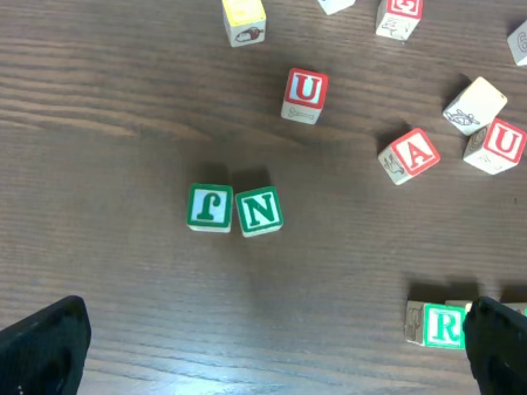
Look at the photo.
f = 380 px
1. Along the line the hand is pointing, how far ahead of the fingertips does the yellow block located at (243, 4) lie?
26.8 cm from the fingertips.
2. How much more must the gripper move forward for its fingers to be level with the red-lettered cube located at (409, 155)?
Looks like 19.6 cm.
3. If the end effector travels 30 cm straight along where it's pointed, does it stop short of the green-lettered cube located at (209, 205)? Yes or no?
No
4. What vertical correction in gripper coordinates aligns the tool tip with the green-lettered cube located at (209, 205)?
Move 5.9 cm down.
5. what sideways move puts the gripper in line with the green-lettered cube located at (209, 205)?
4.5 cm to the left, roughly.
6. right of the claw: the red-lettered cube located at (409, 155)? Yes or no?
Yes
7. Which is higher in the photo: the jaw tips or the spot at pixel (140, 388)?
In the photo, the jaw tips appear higher than the spot at pixel (140, 388).
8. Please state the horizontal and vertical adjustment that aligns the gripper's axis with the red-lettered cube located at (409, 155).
The gripper should go 10.3 cm to the right and 3.4 cm down.
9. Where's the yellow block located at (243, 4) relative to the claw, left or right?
That's left.
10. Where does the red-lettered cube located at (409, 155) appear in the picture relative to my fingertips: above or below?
The red-lettered cube located at (409, 155) appears above the fingertips in the picture.
